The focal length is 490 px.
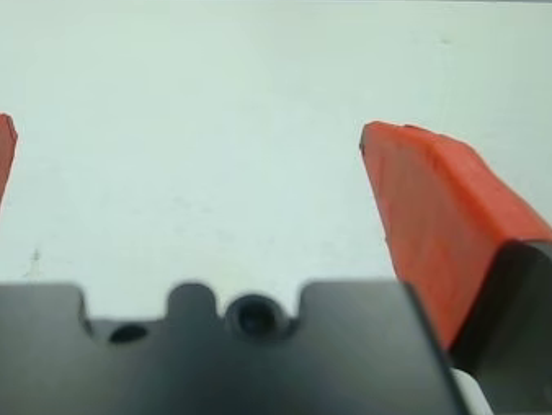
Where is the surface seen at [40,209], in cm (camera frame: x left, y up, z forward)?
(10.9, -0.2, 21.6)

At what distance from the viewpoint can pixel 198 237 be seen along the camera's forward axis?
0.219 m

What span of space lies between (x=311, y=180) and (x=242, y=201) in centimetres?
4.7

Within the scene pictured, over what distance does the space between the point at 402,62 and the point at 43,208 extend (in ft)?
1.254

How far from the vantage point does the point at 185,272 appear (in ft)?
0.658

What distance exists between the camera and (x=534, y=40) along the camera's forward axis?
634 millimetres

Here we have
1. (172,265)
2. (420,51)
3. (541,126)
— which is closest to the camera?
(172,265)

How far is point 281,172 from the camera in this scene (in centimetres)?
28.0

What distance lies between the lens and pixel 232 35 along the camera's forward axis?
0.504m

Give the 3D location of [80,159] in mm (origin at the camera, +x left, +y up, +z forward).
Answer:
(107, 26, 257)

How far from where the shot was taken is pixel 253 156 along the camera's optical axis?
291 mm

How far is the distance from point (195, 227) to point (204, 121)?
0.385 feet

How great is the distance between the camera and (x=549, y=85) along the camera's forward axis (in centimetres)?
48.6

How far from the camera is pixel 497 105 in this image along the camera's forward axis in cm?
42.5

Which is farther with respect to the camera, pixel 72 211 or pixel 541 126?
pixel 541 126

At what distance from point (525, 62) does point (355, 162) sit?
0.337m

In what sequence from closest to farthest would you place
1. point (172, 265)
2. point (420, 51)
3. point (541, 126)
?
point (172, 265)
point (541, 126)
point (420, 51)

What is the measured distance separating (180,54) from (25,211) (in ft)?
0.847

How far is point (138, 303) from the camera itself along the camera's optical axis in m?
0.182

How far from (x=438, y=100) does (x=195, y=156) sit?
0.227m

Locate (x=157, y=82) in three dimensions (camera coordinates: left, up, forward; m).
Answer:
(0.091, 0.097, 0.367)

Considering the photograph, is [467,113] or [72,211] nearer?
[72,211]
